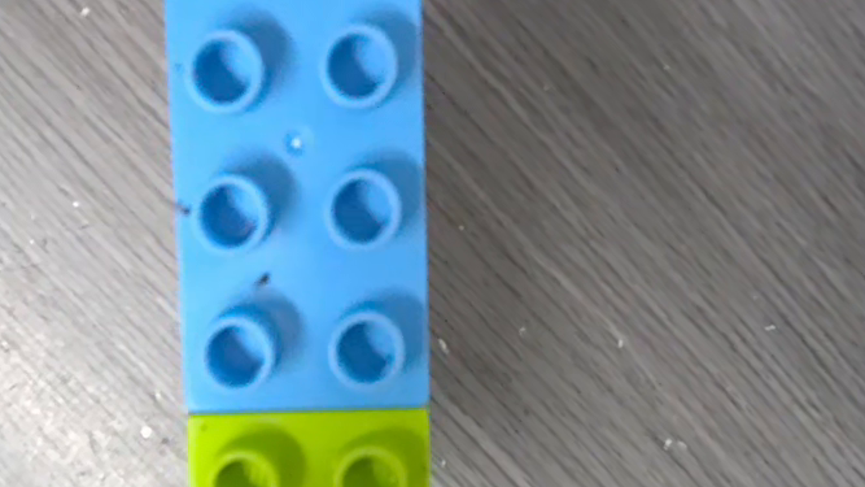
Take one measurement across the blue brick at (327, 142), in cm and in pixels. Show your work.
Physical size ≈ 3.0 cm
Edges: (172, 148), (424, 139)
Size in pixels = √((424 - 172)² + (148 - 139)²) = 252 px
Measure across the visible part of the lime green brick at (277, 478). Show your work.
Physical size ≈ 2.9 cm
Edges: (190, 481), (429, 475)
Size in pixels = √((429 - 190)² + (481 - 475)²) = 239 px
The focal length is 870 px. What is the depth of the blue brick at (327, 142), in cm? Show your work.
Distance from the camera = focal length · physical size / size in pixels = 870 · 3.0 / 252 = 10.4 cm
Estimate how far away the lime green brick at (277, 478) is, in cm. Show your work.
Distance from the camera = focal length · physical size / size in pixels = 870 · 2.9 / 239 = 10.6 cm
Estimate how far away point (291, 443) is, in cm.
10.6
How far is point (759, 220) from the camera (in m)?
0.182
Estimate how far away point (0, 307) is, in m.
0.190
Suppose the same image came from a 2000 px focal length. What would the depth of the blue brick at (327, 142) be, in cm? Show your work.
Distance from the camera = focal length · physical size / size in pixels = 2000 · 3.0 / 252 = 23.8 cm
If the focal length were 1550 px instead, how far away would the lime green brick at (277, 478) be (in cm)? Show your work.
Distance from the camera = focal length · physical size / size in pixels = 1550 · 2.9 / 239 = 18.8 cm
